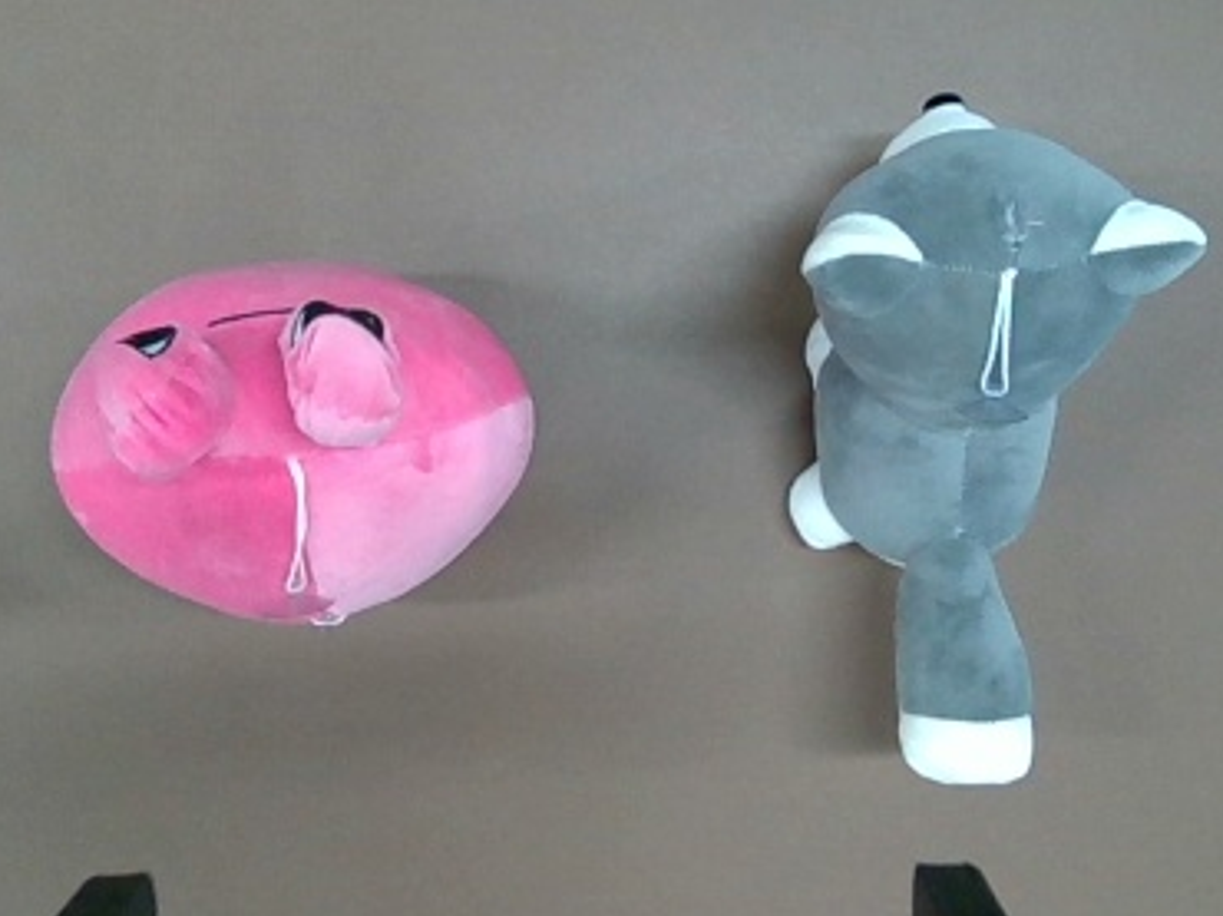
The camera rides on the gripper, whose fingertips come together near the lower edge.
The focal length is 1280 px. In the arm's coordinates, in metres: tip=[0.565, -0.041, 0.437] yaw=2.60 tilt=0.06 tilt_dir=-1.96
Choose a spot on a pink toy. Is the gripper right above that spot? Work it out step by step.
Pink toy: at (289, 438)
Spot straight below the gripper: (600, 495)
Error right in the picture ≈ -0.105 m
Error up in the picture ≈ 0.041 m
Picture right, in the arm's axes = (cos(yaw), sin(yaw)) = (cos(2.60), sin(2.60)) = (-0.857, 0.516)
Picture up, in the arm's axes = (-sin(yaw), cos(yaw)) = (-0.516, -0.857)
Move = error right · picture right + error up · picture up = -0.105 · (-0.857, 0.516) + 0.041 · (-0.516, -0.857) = (0.069, -0.089) m
Goal = tip + move = (0.565, -0.041) + (0.069, -0.089) = (0.634, -0.130) m
Length of the move = √(0.069² + (-0.089)²) = 0.113 m
Lined up (within 0.02 m)? 0.113 ≥ 0.02, so no
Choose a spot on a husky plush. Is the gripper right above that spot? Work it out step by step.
Husky plush: at (980, 262)
Spot straight below the gripper: (600, 495)
Error right in the picture ≈ 0.136 m
Error up in the picture ≈ 0.097 m
Picture right, in the arm's axes = (cos(yaw), sin(yaw)) = (cos(2.60), sin(2.60)) = (-0.857, 0.516)
Picture up, in the arm's axes = (-sin(yaw), cos(yaw)) = (-0.516, -0.857)
Move = error right · picture right + error up · picture up = 0.136 · (-0.857, 0.516) + 0.097 · (-0.516, -0.857) = (-0.167, -0.013) m
Goal = tip + move = (0.565, -0.041) + (-0.167, -0.013) = (0.398, -0.054) m
Length of the move = √((-0.167)² + (-0.013)²) = 0.168 m
Lined up (within 0.02 m)? 0.168 ≥ 0.02, so no
